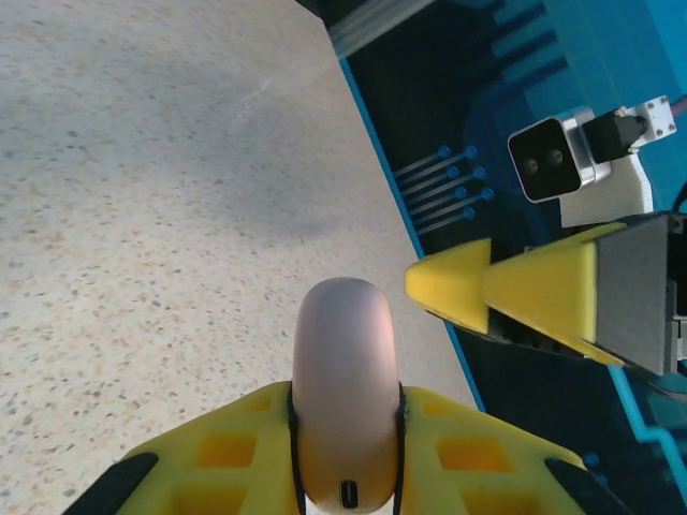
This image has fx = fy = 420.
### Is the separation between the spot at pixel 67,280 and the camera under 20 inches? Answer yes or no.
Yes.

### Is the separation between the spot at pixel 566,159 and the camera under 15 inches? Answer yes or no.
Yes.

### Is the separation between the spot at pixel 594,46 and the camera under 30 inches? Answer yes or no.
Yes.

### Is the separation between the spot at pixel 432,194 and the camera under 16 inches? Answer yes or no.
No.

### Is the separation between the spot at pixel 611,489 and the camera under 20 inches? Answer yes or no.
No.

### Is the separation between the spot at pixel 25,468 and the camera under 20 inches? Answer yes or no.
Yes.

